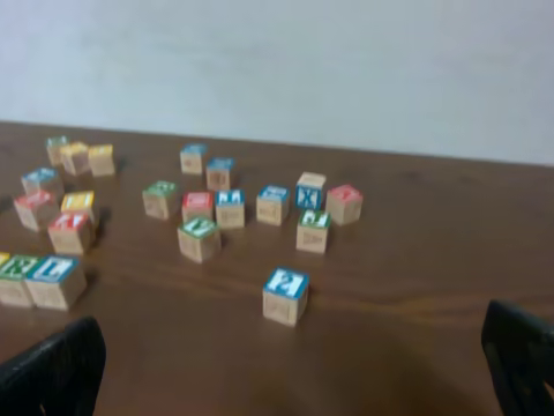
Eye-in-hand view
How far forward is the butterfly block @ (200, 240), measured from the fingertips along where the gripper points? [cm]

The butterfly block @ (200, 240): 23.5 centimeters.

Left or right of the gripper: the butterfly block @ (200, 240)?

The answer is left.

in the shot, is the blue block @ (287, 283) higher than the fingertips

Yes.

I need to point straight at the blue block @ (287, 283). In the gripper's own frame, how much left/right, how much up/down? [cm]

The sideways and vertical offset from the gripper's axis to the blue block @ (287, 283) is 0.3 centimeters to the right and 11.1 centimeters down.

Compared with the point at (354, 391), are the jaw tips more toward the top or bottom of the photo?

The jaw tips are nearer the top of the photo than the point at (354, 391).

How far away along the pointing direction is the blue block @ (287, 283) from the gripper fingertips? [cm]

The blue block @ (287, 283) is 17.7 centimeters ahead.

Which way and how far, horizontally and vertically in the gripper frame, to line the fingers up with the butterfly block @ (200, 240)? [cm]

Go 7.9 centimeters to the left and 10.5 centimeters down.

